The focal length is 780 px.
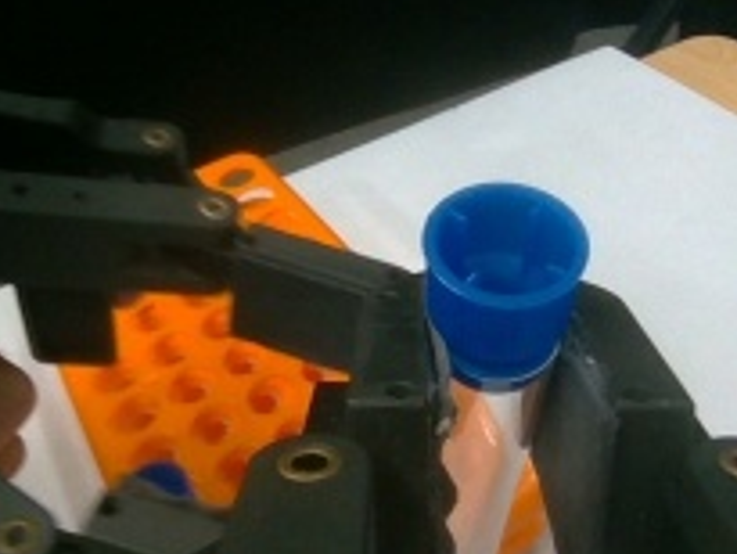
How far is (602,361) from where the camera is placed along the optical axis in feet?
0.262

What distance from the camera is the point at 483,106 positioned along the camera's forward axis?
0.498 meters

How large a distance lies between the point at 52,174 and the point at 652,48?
1.483 metres

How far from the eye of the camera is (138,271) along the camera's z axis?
151 millimetres

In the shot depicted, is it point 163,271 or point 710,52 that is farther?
point 710,52

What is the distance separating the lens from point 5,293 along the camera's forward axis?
0.421 metres

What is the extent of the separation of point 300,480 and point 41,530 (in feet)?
0.174

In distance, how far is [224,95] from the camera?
1152 mm

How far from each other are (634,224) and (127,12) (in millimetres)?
812

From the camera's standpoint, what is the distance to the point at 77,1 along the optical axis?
0.968 metres

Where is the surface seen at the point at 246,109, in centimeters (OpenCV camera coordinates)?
(-18.0, -24.9, 118.5)

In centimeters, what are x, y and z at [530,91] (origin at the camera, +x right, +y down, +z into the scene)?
(10.5, -11.9, 50.1)

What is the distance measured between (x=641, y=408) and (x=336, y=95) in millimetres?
1225

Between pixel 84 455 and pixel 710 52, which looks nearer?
pixel 84 455

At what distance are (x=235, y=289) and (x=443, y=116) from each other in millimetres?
372

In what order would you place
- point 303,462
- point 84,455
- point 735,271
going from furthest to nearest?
point 735,271
point 84,455
point 303,462

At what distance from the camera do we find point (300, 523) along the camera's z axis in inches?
2.44

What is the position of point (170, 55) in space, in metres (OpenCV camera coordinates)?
(-0.263, -0.296, 1.070)

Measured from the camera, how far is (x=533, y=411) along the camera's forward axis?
0.091 m

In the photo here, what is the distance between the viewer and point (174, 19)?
1042 millimetres

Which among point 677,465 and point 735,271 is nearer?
point 677,465

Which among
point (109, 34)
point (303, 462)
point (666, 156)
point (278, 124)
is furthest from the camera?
point (278, 124)
